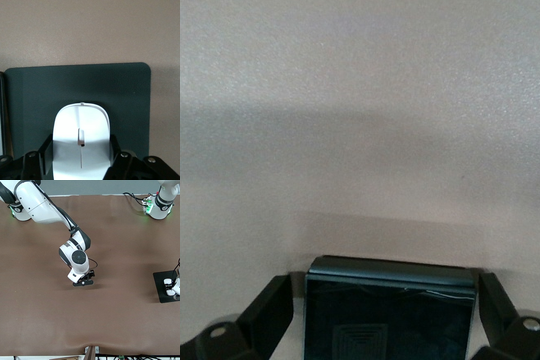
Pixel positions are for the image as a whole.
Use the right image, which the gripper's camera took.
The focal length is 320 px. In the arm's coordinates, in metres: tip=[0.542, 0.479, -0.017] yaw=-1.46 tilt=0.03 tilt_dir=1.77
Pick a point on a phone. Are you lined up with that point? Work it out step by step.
Phone: at (388, 315)
Where the gripper would land: (385, 279)
Gap right in the image ≈ 0.004 m
Gap up in the image ≈ 0.001 m
Image right, in the arm's axes = (cos(yaw), sin(yaw)) = (cos(-1.46), sin(-1.46)) = (0.111, -0.994)
Image up, in the arm's axes = (-sin(yaw), cos(yaw)) = (0.994, 0.111)
Move = gap right × image right + gap up × image up = 0.004 × (0.111, -0.994) + 0.001 × (0.994, 0.111) = (0.001, -0.004) m
Target = tip + move = (0.542, 0.479) + (0.001, -0.004) = (0.543, 0.475) m
Length of the move = √(0.001² + (-0.004)²) = 0.004 m
Lined up (within 0.02 m)? 0.004 < 0.02, so yes
